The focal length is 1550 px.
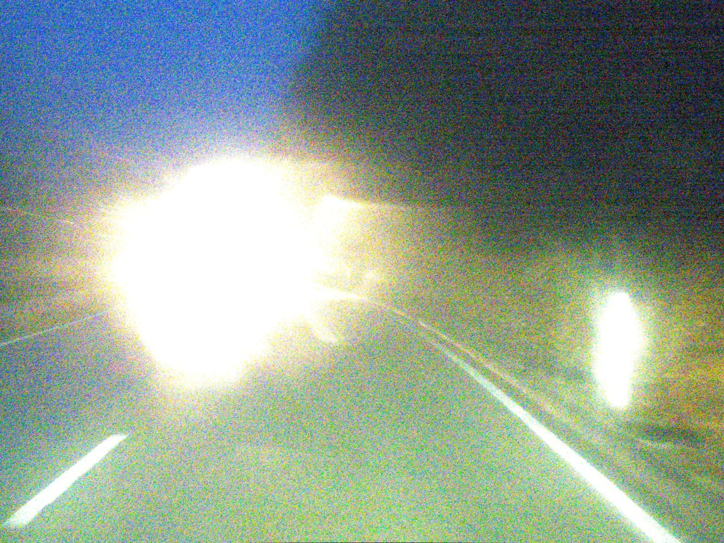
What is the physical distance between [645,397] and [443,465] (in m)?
4.33

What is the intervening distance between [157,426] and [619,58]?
22.1 m

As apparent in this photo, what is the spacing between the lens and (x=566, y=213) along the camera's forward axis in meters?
36.2

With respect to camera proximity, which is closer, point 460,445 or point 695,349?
point 460,445

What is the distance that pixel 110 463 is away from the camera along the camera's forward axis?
36.5ft

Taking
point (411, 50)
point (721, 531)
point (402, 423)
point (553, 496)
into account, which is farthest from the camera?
point (411, 50)

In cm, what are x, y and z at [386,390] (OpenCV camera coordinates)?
(27, 128, 1679)

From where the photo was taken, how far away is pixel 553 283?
3388 centimetres

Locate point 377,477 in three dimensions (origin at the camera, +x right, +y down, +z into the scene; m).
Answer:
(0.10, 1.35, 10.21)

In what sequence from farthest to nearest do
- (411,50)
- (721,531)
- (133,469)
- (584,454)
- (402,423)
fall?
(411,50) > (402,423) > (584,454) > (133,469) > (721,531)

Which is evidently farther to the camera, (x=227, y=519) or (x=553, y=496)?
(x=553, y=496)

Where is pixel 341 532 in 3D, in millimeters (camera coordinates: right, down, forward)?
(-108, 1400, 8366)

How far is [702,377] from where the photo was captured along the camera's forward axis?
1598cm

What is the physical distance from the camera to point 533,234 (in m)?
41.6

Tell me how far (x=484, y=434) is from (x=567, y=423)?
108 centimetres

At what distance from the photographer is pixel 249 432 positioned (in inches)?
498

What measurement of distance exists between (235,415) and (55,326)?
1516cm

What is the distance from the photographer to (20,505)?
30.0 feet

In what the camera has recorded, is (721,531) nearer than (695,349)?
Yes

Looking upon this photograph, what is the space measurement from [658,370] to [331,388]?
155 inches

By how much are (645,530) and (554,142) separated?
30969 millimetres

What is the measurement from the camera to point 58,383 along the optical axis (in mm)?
16765

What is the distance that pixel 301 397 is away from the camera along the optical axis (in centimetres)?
1565
